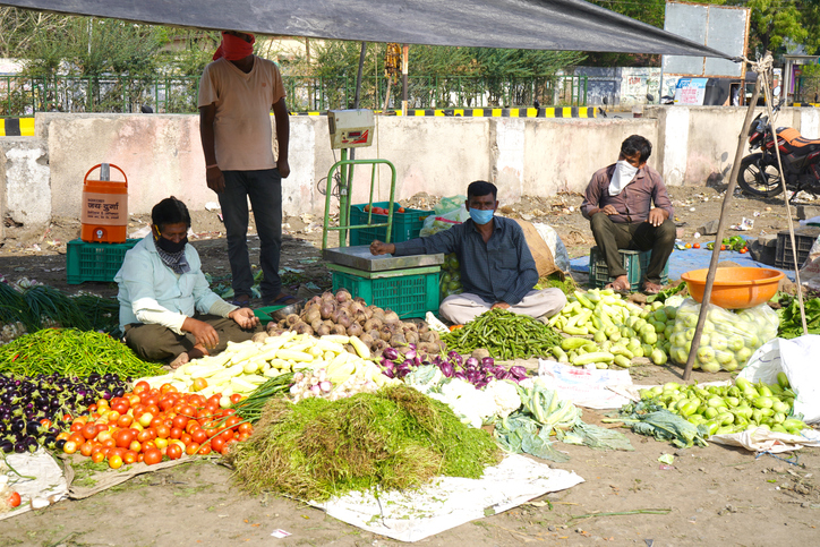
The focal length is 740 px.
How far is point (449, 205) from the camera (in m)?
6.836
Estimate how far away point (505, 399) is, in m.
3.924
